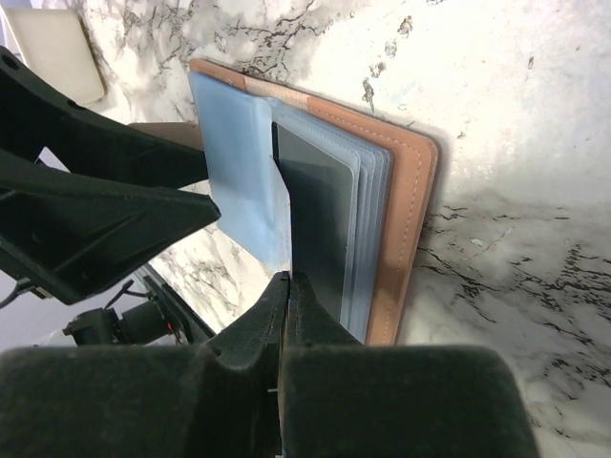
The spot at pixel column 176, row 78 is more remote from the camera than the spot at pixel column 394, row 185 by 12.2 cm.
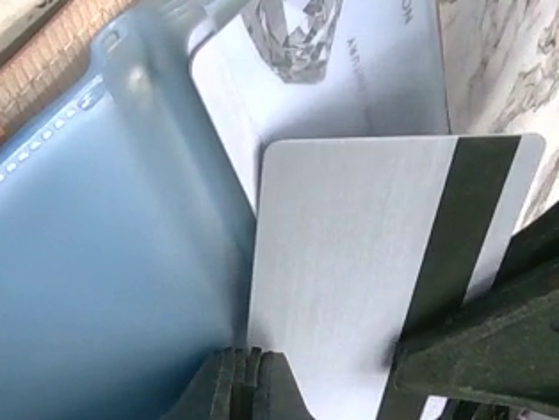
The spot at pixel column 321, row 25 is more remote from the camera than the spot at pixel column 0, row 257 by 3.1 cm.
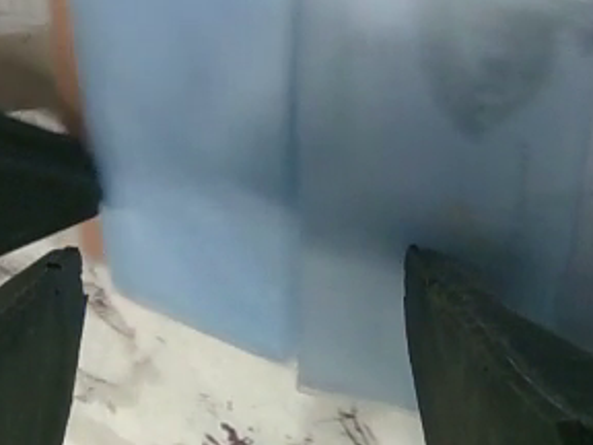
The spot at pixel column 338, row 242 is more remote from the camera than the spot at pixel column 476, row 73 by 3.3 cm.
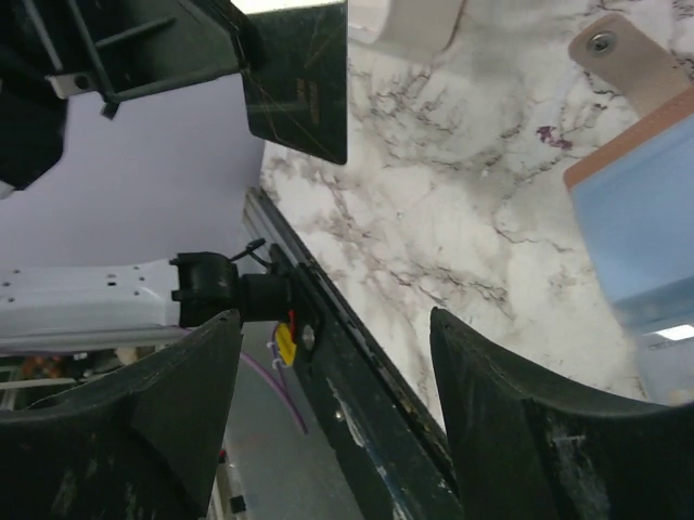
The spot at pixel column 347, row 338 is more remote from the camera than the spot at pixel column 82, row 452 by 37.3 cm.
